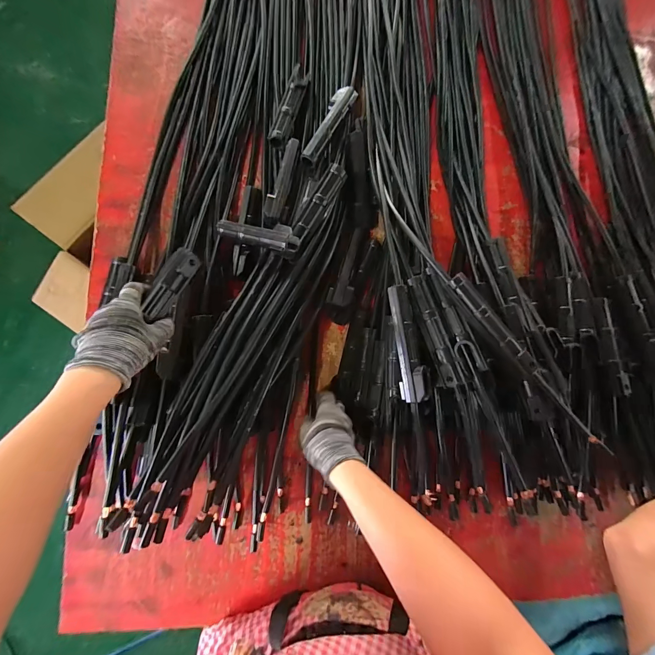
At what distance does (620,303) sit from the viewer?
54.6 cm

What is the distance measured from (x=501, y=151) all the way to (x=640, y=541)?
0.640m

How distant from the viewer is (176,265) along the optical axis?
39.5cm

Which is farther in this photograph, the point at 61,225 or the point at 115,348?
the point at 61,225

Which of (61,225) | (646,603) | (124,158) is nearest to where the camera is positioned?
(646,603)

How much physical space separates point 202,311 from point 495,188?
22.35 inches

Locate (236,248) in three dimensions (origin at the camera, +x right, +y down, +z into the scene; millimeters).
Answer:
(-148, -128, 532)

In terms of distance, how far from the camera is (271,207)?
495 millimetres

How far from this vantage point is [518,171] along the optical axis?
0.620m

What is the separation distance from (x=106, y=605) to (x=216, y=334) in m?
0.433

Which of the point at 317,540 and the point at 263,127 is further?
the point at 263,127

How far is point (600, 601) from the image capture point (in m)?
0.529

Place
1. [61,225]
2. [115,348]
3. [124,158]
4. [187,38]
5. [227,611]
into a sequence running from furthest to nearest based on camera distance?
1. [61,225]
2. [187,38]
3. [124,158]
4. [227,611]
5. [115,348]

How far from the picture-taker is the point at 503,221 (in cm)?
61.4

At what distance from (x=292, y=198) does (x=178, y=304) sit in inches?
9.83

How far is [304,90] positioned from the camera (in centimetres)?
55.8

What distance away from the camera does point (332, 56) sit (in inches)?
23.32

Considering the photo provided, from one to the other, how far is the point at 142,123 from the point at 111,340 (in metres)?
0.440

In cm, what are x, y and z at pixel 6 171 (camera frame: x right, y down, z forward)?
(-112.7, -54.6, 114.9)

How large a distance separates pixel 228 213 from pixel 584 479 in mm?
690

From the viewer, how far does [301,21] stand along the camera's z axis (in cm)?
59.2

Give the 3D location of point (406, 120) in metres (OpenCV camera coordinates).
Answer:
(0.141, -0.368, 0.583)
